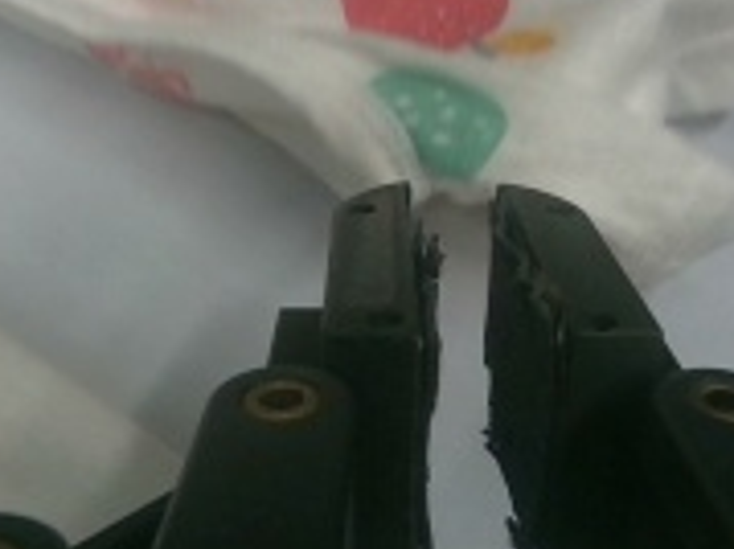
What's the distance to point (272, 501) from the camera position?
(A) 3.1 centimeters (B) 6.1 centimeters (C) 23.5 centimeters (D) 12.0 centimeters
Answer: (B) 6.1 centimeters
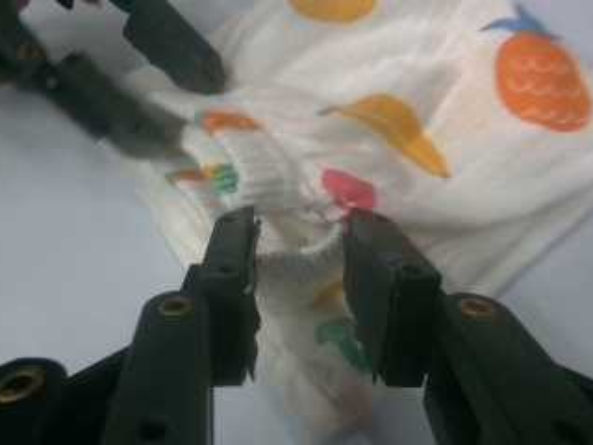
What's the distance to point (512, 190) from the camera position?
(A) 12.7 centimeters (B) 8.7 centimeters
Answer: (A) 12.7 centimeters
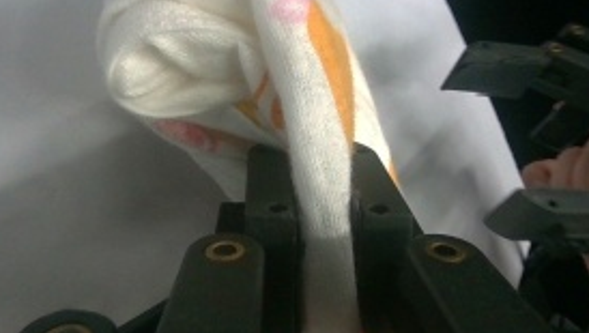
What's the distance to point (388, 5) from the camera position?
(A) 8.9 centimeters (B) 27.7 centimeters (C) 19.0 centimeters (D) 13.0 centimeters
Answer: (B) 27.7 centimeters
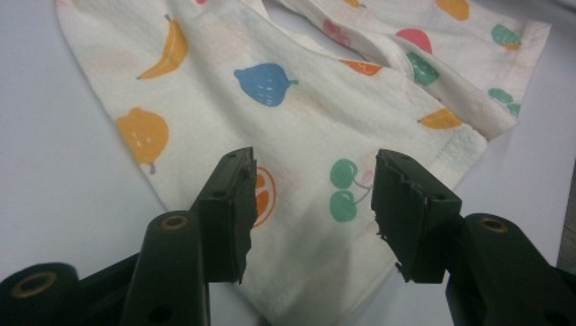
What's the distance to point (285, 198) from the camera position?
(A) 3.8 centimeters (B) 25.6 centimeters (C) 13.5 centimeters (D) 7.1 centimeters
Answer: (C) 13.5 centimeters
